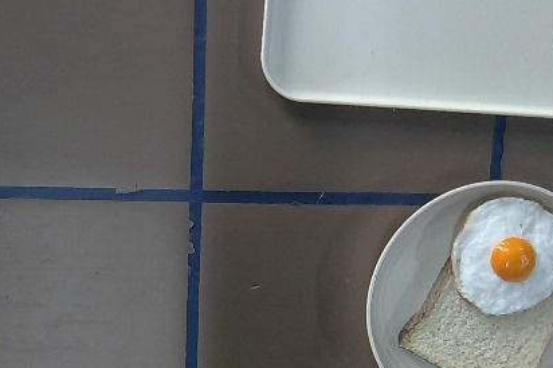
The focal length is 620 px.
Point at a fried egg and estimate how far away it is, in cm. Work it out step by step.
Position in the image: (510, 250)
Edge pixels: (490, 200), (526, 307)
Size in the image = √((526 − 490)² + (307 − 200)²) = 113 px
Real size ≈ 9.0 cm
Depth = focal length × real size ÷ size in the image = 620 × 9.0 ÷ 113 = 49.4 cm
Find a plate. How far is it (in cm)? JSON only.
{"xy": [415, 254], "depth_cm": 50.1}
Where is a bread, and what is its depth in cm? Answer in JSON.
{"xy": [491, 351], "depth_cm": 50.0}
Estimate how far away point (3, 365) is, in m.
0.514
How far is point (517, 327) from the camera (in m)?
0.499
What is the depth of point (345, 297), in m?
0.511
